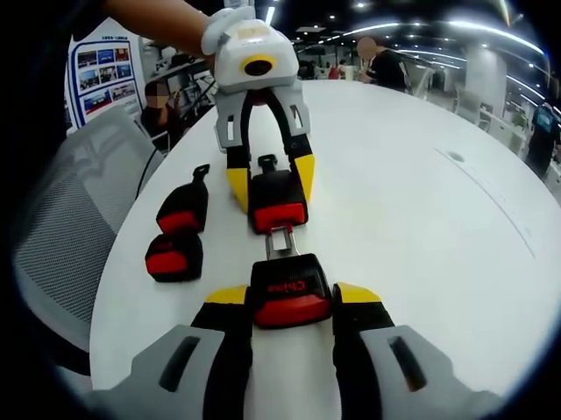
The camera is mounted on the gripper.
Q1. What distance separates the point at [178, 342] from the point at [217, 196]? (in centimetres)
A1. 19.5 centimetres

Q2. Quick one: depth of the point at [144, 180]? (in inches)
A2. 11.5 inches

